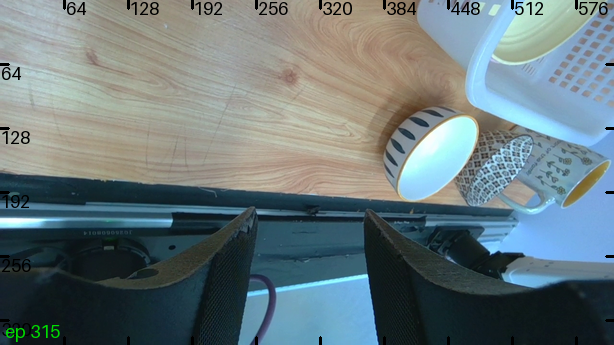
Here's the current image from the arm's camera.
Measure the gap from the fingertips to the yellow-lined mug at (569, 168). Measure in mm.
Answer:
About 442 millimetres from the yellow-lined mug at (569, 168).
